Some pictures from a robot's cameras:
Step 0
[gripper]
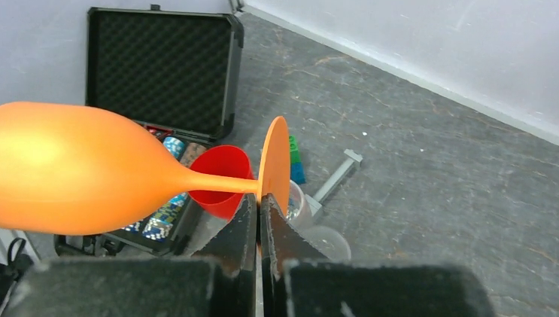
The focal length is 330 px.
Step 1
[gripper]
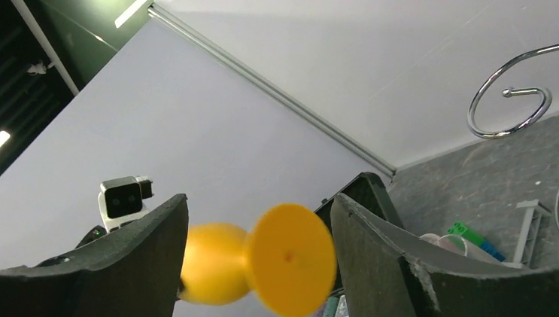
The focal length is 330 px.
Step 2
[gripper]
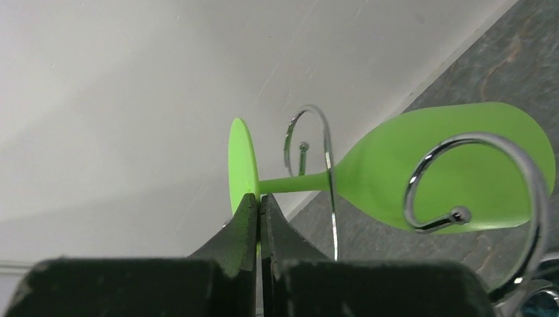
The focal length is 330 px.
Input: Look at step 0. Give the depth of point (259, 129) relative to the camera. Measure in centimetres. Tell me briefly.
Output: It's about 63.4 cm away.
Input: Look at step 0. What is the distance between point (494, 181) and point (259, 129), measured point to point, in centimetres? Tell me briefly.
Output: They're about 40.0 cm apart.
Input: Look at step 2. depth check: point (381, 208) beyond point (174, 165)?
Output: No.
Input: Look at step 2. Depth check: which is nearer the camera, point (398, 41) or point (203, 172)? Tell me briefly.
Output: It's point (398, 41).
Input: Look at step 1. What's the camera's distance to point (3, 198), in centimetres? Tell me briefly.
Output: 77.3 cm.
